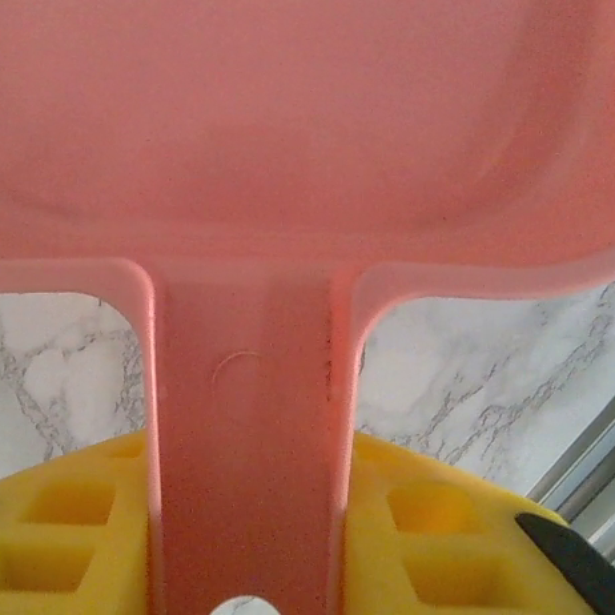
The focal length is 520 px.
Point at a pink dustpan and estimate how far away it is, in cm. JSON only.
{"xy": [256, 161], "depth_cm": 9.0}
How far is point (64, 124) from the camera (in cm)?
8.8
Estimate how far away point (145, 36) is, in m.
0.086
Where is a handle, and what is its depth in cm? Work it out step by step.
Position in the image: (250, 374)
Edge pixels: (149, 439), (350, 439)
Apparent size = 350 - 149 = 201 px
Real size ≈ 2.5 cm
Depth = focal length · real size / apparent size = 520 · 2.5 / 201 = 6.5 cm
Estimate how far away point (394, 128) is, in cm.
9.0
